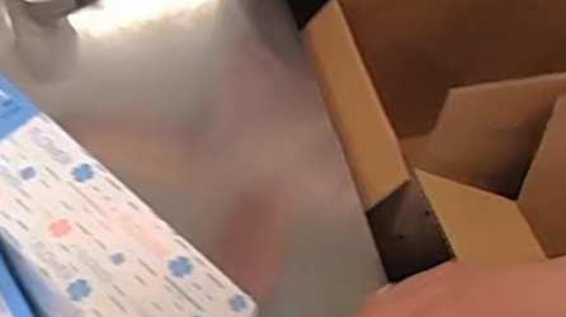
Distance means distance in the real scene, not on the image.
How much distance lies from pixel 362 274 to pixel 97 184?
0.693 metres

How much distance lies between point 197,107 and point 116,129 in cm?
12.4

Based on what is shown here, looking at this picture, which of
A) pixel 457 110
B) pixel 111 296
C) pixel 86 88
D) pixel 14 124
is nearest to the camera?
pixel 111 296

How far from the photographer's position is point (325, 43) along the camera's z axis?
0.854 metres

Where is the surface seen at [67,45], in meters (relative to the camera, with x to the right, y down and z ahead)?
(-0.285, -0.150, 0.999)

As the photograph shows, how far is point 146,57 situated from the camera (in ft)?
3.333

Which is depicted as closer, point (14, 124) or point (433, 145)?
point (14, 124)

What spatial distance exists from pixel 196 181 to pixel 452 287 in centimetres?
73.9

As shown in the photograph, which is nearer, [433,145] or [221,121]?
[433,145]

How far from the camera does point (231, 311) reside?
1.632 feet

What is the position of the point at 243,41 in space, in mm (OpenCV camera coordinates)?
(-53, -151, 1000)

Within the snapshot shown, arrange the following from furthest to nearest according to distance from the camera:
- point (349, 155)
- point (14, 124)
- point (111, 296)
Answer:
1. point (349, 155)
2. point (14, 124)
3. point (111, 296)

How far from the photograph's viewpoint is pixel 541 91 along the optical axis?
25.77 inches

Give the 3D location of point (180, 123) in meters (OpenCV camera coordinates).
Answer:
(-0.146, -0.049, 1.077)

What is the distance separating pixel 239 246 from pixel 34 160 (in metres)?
0.626

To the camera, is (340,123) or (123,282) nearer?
(123,282)

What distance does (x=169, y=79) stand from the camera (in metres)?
1.037

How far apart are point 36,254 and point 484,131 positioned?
39.4cm

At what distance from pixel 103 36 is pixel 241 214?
33.6 cm

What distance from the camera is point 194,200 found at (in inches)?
44.58

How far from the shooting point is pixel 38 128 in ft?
1.905

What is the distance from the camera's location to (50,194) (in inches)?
21.47

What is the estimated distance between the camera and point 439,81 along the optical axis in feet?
3.659
